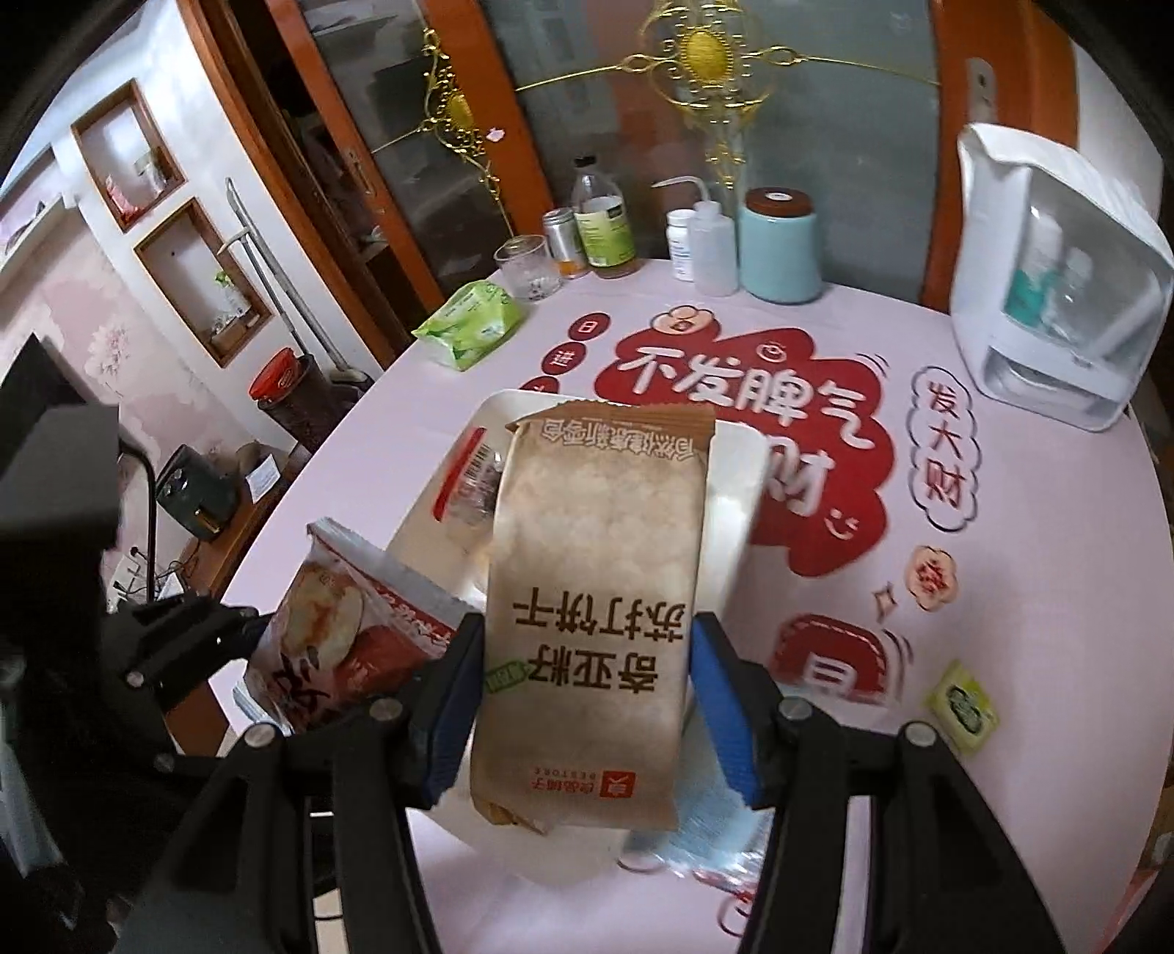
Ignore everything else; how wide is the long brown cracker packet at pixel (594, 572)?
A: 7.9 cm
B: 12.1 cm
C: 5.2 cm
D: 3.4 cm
C
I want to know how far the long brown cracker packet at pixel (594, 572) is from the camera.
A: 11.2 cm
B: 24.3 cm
A
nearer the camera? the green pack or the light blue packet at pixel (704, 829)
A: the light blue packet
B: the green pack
A
